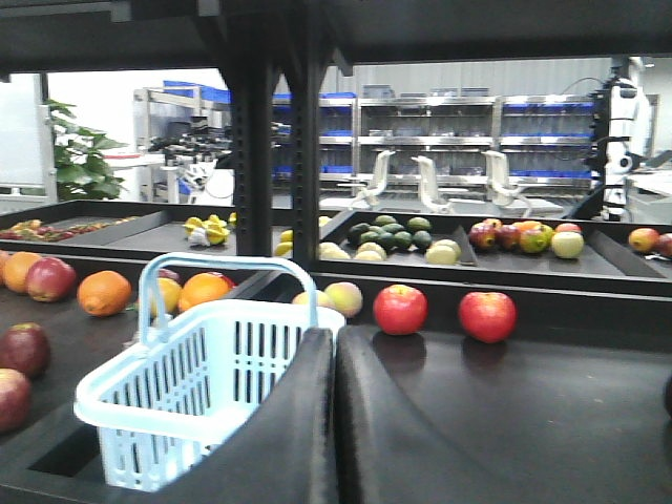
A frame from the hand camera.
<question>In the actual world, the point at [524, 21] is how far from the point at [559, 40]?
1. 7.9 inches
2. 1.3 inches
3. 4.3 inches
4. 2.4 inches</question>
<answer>1</answer>
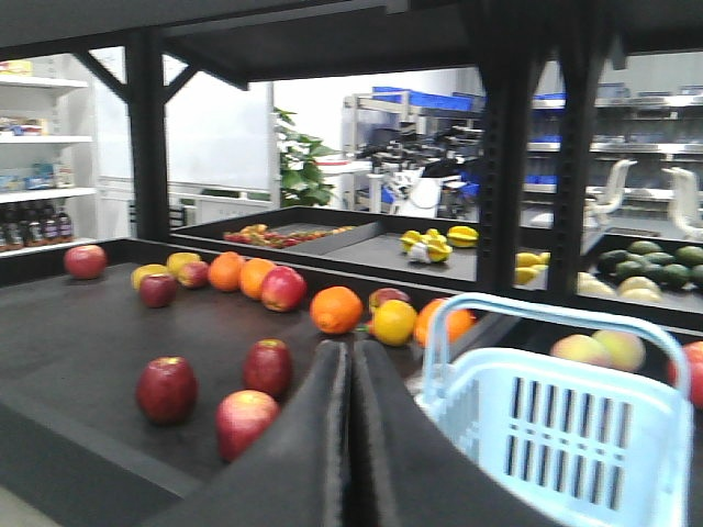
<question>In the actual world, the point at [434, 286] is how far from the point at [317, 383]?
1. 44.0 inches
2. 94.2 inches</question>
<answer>1</answer>
